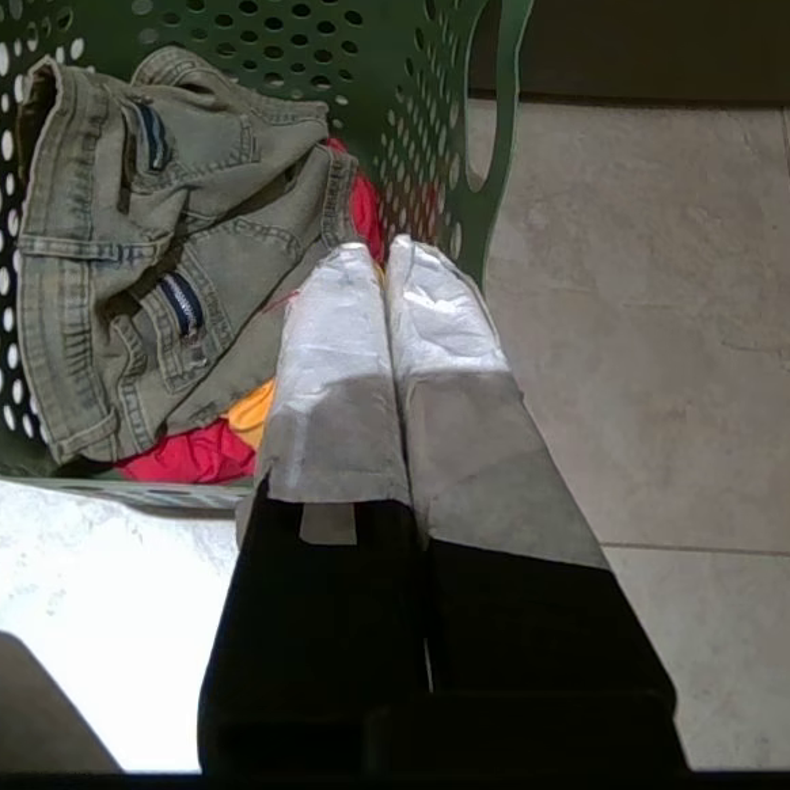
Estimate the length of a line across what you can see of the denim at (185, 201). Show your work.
Actual size ~ 28.4 cm
Endpoints: (185, 50), (185, 429)
Apparent size = 429 - 50 = 379 px
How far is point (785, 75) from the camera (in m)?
0.736
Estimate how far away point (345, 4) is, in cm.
62.8
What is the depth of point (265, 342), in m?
0.591
